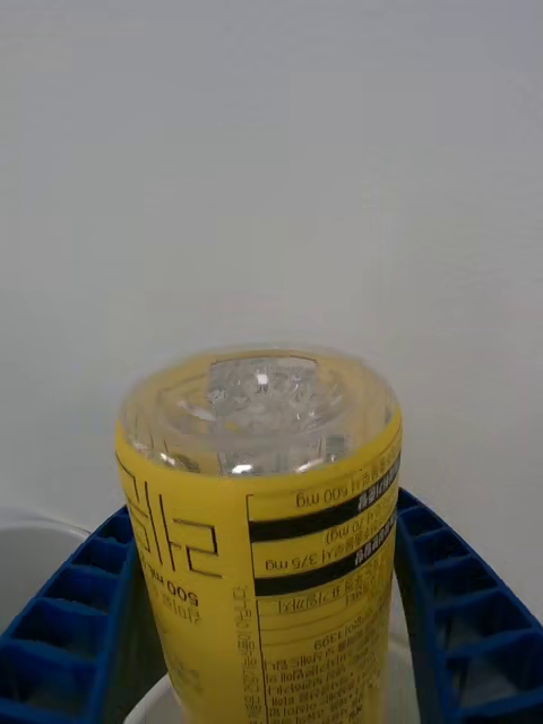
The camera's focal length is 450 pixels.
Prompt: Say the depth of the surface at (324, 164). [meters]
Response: 0.163 m

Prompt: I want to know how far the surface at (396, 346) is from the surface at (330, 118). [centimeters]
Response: 9.0 cm

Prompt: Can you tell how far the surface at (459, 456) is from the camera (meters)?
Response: 0.196 m

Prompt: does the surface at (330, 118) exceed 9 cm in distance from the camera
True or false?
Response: true

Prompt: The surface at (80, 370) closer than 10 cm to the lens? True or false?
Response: false

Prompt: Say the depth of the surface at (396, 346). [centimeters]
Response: 18.4 cm

